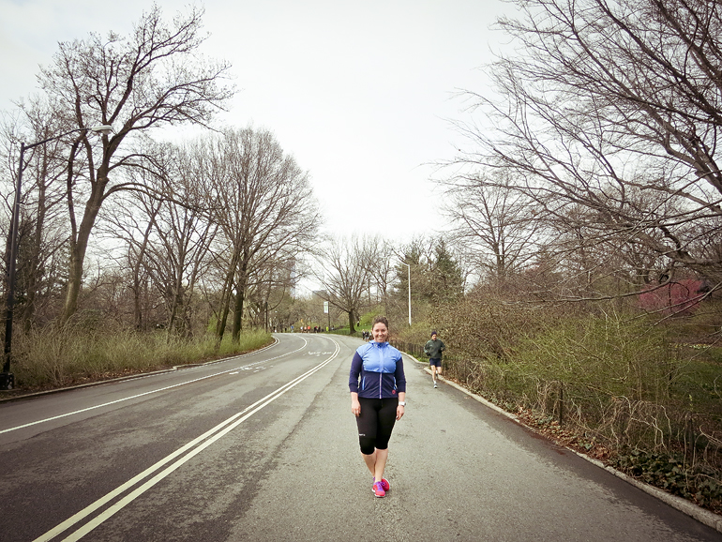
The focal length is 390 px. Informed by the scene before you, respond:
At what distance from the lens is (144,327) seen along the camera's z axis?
26.5 metres

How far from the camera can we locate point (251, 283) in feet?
104

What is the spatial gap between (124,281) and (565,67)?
30.9 meters

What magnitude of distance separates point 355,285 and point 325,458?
58.6m

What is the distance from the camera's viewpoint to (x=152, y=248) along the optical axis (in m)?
27.4

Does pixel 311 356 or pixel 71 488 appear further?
pixel 311 356

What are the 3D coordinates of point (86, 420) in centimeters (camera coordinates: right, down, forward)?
(-523, 285, 748)

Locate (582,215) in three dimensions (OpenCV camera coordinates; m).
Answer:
(2.85, -0.72, 5.05)

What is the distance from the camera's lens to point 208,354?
25375 millimetres

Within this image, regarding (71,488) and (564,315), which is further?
(564,315)

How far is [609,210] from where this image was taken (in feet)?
15.3

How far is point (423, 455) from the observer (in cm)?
559

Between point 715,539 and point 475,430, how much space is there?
3.93 metres

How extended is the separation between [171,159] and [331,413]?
14045 millimetres

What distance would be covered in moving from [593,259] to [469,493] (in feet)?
10.8

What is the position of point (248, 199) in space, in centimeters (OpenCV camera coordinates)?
(-812, -516, 2823)

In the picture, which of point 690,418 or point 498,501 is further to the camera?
point 690,418

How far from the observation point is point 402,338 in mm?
34031

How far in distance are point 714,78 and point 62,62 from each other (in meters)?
19.5

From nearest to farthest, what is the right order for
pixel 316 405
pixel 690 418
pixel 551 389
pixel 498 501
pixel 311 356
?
pixel 498 501, pixel 690 418, pixel 551 389, pixel 316 405, pixel 311 356

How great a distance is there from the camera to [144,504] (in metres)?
3.82

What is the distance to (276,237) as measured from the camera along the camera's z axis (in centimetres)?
3028

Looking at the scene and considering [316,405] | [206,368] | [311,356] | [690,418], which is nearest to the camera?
[690,418]
